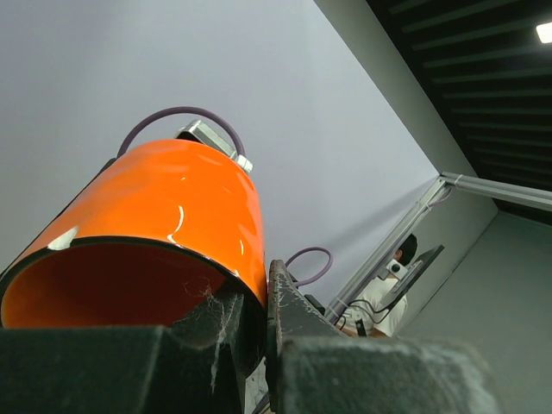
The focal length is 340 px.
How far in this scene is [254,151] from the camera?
2.500 ft

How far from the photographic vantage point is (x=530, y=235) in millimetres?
2766

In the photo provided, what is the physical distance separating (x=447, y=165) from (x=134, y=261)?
121.26 inches

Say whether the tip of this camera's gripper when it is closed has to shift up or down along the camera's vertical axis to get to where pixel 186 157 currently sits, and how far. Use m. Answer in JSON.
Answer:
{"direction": "up", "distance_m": 0.046}

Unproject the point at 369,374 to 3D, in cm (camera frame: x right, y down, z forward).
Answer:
(0.8, 1.5, 3.1)

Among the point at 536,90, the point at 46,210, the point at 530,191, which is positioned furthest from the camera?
the point at 536,90

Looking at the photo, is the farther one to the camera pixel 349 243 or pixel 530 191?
pixel 349 243

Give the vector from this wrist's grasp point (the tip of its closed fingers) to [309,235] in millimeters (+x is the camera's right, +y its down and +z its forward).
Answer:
(83, 42, 722)

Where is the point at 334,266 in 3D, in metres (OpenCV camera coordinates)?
(0.148, 0.154, 0.924)

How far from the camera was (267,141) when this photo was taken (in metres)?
0.77

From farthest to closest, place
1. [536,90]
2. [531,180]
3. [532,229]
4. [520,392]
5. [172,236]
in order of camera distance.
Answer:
[532,229]
[531,180]
[520,392]
[536,90]
[172,236]

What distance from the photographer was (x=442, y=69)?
2.30 meters

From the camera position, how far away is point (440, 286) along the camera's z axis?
9.894 ft

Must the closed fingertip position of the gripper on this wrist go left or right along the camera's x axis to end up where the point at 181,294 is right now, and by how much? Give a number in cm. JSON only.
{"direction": "left", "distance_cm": 3.7}

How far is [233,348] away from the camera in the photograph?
0.07 m

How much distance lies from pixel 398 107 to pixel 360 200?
6.262 feet

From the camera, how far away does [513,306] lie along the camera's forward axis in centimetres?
247.8

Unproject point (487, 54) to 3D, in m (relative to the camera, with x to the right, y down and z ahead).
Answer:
(1.193, -0.892, 1.907)

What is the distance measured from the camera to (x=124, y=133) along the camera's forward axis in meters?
0.67

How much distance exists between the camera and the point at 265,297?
4.43 inches

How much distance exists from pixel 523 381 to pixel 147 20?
9.144 ft

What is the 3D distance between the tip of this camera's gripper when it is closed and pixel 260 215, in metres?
0.02

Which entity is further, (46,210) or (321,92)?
(321,92)

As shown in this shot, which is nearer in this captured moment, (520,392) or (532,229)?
(520,392)

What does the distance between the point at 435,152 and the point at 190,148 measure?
295.0cm

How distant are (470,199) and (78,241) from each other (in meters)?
3.28

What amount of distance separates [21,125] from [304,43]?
1.922 feet
